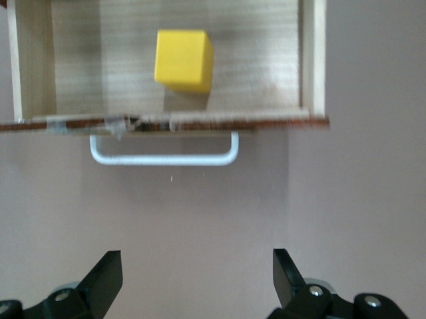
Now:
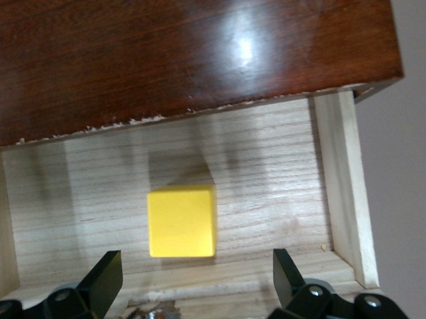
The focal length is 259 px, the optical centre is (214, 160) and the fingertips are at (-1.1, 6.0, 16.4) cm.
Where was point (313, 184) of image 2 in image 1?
[292, 57]
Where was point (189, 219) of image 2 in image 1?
[186, 52]
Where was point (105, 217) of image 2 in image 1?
[125, 71]
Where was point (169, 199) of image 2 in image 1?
[173, 36]
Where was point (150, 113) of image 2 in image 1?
out of view
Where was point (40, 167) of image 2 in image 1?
[79, 27]
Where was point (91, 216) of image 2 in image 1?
[114, 69]
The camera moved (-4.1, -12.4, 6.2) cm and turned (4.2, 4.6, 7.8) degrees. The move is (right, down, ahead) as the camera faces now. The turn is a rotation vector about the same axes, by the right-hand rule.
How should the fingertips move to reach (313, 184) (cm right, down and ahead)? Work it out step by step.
Same point in image 1: (292, 57)
Lens distortion: small
Corrected for the turn = (292, 57) rotated by (-4.2, -4.6, -7.8) degrees = (255, 72)
Disparity in y = 72 - 184 = -112 px
Pixels from centre = 72 - 160 = -88 px
Depth = (focal length · move down - pixels from centre · move ahead) / disparity = (259 · (-12.4) - (-88) · 6.2) / (-112) = (-3211.6 - (-545.6)) / (-112) = -2666 / (-112) = 23.8 cm
Right of the camera = (x - centre x) · depth / focal length = (313 - 214) · 23.8 / 259 = 9.1 cm
Down from the camera = (y - centre y) · depth / focal length = (184 - 160) · 23.8 / 259 = 2.2 cm
Offset = (right, down, depth) - fingertips = (9.1, 2.2, 23.8) - (-1.1, 6.0, 16.4) = (10.2, -3.8, 7.4) cm
If I closed now, would that point be between the fingertips? no
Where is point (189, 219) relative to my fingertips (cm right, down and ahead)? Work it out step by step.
Same point in image 1: (186, 52)
Lens distortion: small
Corrected for the turn = (186, 52) rotated by (-4.2, -4.6, -7.8) degrees = (153, 78)
Disparity in y = 78 - 219 = -141 px
Pixels from centre = 78 - 160 = -82 px
Depth = (focal length · move down - pixels from centre · move ahead) / disparity = (259 · (-12.4) - (-82) · 6.2) / (-141) = (-3211.6 - (-508.4)) / (-141) = -2703.2 / (-141) = 19.2 cm
Right of the camera = (x - centre x) · depth / focal length = (189 - 214) · 19.2 / 259 = -1.9 cm
Down from the camera = (y - centre y) · depth / focal length = (219 - 160) · 19.2 / 259 = 4.4 cm
Offset = (right, down, depth) - fingertips = (-1.9, 4.4, 19.2) - (-1.1, 6.0, 16.4) = (-0.8, -1.6, 2.8) cm
If I closed now, would that point be between the fingertips? no
